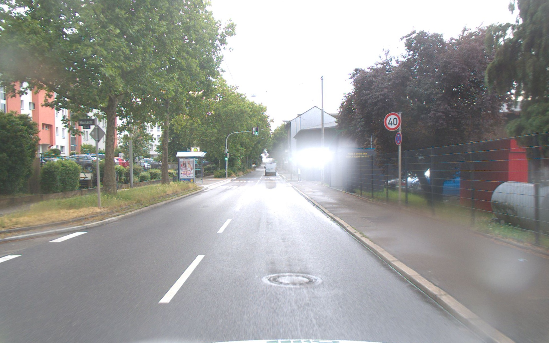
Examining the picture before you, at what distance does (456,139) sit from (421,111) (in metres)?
1.64

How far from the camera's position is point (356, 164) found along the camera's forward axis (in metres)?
24.1

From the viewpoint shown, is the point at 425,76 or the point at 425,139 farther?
the point at 425,139

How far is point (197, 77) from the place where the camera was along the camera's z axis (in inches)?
1079

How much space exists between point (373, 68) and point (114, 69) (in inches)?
351

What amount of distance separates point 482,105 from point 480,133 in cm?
110

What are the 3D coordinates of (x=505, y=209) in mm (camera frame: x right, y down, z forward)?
(6647, 1146, 13553)

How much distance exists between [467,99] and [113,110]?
44.4 ft

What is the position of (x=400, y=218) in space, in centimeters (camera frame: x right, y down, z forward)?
(343, 134, 1307)

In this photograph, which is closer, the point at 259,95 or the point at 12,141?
the point at 12,141

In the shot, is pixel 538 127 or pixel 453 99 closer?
pixel 538 127

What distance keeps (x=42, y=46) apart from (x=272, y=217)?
834 centimetres

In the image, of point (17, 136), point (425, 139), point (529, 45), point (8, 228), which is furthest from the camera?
point (17, 136)

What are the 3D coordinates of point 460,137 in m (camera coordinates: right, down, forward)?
(6.25, -1.04, 15.94)

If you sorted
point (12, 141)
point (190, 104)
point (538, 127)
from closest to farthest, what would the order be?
point (538, 127), point (12, 141), point (190, 104)

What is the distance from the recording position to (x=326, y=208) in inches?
695

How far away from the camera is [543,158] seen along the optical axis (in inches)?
373

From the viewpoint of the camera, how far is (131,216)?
14.8m

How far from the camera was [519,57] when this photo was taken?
893cm

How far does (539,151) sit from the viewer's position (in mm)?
7885

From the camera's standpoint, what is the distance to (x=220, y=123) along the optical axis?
69.6m

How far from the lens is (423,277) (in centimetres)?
627

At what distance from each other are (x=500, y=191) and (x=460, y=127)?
293 cm
